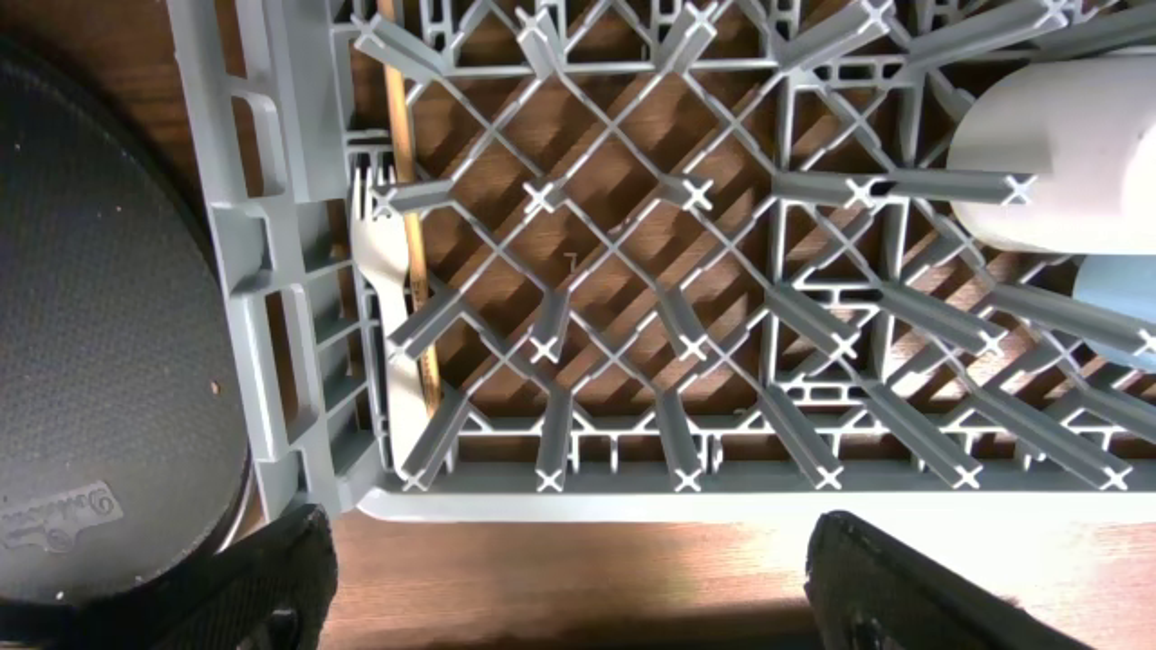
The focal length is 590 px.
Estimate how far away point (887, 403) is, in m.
0.275
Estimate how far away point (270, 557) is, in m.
0.075
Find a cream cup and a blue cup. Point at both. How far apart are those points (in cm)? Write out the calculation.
Cream cup: pixel (1066, 147), depth ≈ 19.5 cm
Blue cup: pixel (1118, 297), depth ≈ 24.7 cm
Difference in the image plane ≈ 8.2 cm
Depth difference = 24.7 − 19.5 = 5.2 cm
Total distance = √(difference in the image plane² + depth difference²) = √(8.2² + 5.2²) = 9.7 cm
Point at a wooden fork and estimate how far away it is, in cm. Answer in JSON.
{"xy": [385, 253], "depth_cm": 27.4}
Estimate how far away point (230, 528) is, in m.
0.341
